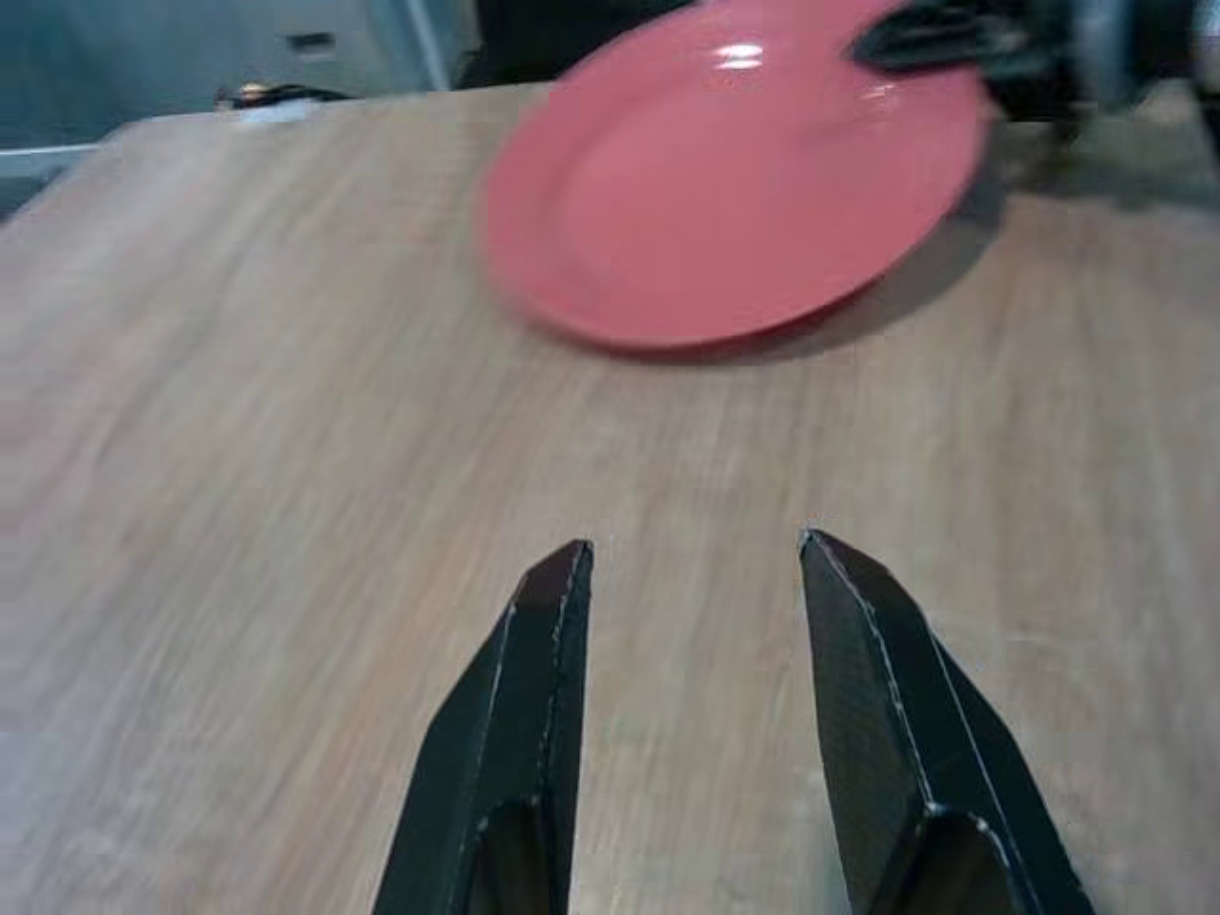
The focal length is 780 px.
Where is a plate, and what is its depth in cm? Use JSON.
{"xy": [624, 218], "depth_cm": 36.2}
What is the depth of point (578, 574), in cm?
9.4
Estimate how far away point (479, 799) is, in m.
0.064
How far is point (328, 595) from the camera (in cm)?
27.0
